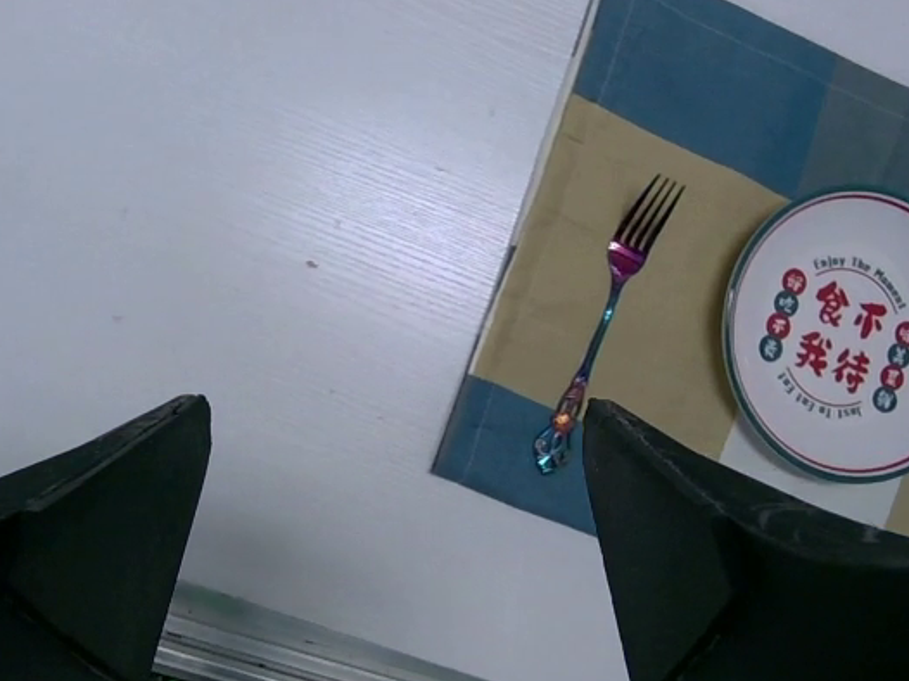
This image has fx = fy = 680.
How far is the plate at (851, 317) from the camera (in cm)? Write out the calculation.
Physical span ≈ 19.8 cm
Edges: (853, 187), (853, 481)
Span in the image = 481 - 187 = 294 px
Distance = focal length × physical span / span in the image = 680 × 19.8 / 294 = 45.8 cm
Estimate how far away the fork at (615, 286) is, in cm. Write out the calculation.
Physical span ≈ 20.9 cm
Edges: (538, 467), (662, 178)
Span in the image = √((662 - 538)² + (467 - 178)²) = 314 px
Distance = focal length × physical span / span in the image = 680 × 20.9 / 314 = 45.3 cm
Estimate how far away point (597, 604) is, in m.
0.442
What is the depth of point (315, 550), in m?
0.418
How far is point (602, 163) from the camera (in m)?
0.446
